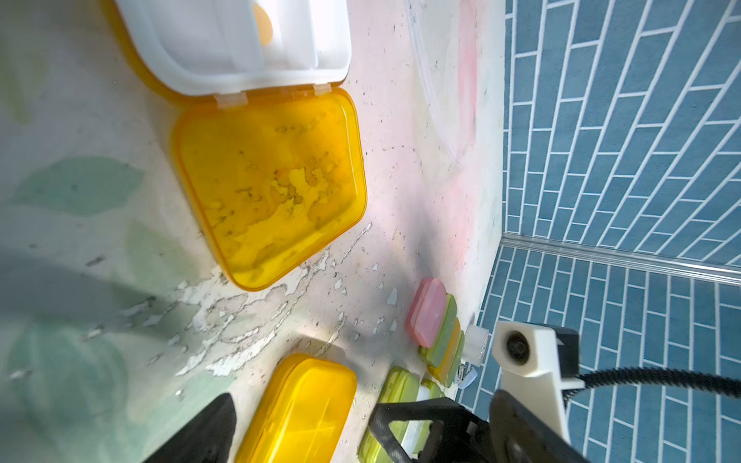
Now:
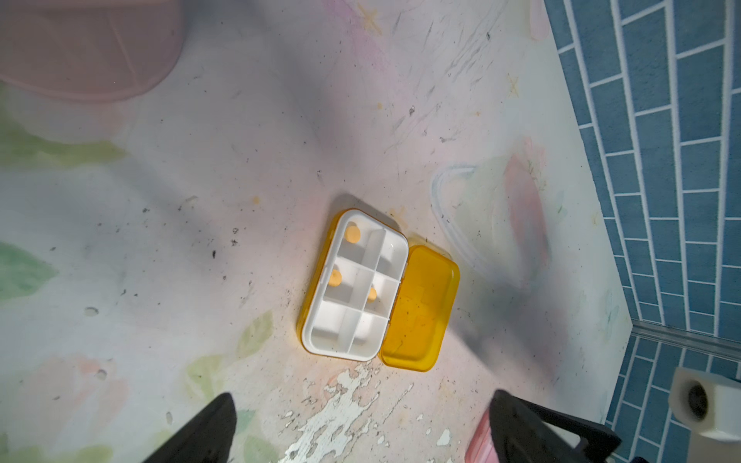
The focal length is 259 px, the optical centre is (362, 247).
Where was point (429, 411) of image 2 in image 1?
[383, 263]
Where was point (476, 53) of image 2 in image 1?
out of view
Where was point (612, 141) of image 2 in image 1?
[523, 39]
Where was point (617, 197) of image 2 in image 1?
[514, 106]
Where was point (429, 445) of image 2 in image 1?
[381, 301]
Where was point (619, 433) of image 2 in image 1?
[487, 316]
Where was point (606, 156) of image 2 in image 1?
[515, 58]
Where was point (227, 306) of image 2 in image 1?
out of view
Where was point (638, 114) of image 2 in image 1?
[550, 7]
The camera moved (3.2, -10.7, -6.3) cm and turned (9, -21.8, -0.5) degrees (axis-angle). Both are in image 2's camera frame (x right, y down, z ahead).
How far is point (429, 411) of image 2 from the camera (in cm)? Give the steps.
Same point in image 1: (383, 263)
Lens distortion: small, but non-square pixels can throw off triangulation
Estimated depth ≈ 26.3 cm
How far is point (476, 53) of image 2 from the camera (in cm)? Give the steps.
Same point in image 1: out of view, so can't triangulate
Estimated depth ≈ 25.5 cm
